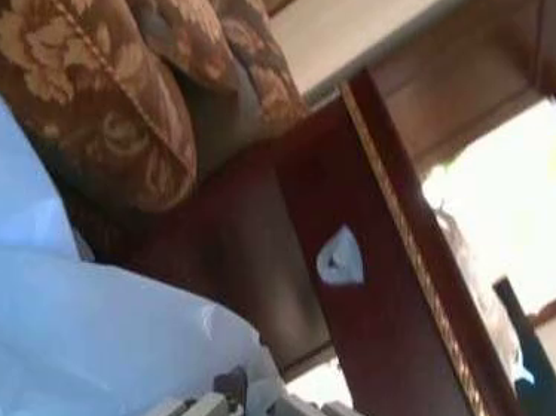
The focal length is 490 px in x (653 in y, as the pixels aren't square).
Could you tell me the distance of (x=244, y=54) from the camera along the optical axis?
143.9cm

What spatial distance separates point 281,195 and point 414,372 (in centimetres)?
25.1

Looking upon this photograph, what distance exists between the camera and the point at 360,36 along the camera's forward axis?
2.769 meters

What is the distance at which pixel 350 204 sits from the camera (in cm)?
67.1

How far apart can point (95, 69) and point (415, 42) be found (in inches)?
83.93

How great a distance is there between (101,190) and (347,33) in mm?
2043

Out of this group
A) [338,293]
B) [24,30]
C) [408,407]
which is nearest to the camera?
[408,407]

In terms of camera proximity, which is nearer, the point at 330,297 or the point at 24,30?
the point at 330,297

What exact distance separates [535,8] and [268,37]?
183.2 cm

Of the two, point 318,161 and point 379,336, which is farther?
point 318,161

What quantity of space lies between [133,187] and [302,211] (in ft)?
1.845

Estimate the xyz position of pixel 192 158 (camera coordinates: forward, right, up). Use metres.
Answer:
(1.232, -0.223, 0.097)

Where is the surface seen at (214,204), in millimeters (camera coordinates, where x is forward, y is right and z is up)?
(724, -97, 5)

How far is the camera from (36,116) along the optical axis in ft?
2.697

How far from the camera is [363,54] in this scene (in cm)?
272.1

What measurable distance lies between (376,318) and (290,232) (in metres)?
0.156

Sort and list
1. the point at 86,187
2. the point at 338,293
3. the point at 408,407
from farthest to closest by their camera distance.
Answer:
1. the point at 86,187
2. the point at 338,293
3. the point at 408,407

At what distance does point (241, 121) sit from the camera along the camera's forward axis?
1.349 metres

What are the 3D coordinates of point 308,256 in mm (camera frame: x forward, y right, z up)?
(671, 39, -49)

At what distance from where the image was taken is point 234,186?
28.76 inches

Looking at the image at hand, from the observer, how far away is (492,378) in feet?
1.848

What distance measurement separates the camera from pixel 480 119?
3252mm

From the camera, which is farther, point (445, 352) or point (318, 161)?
point (318, 161)
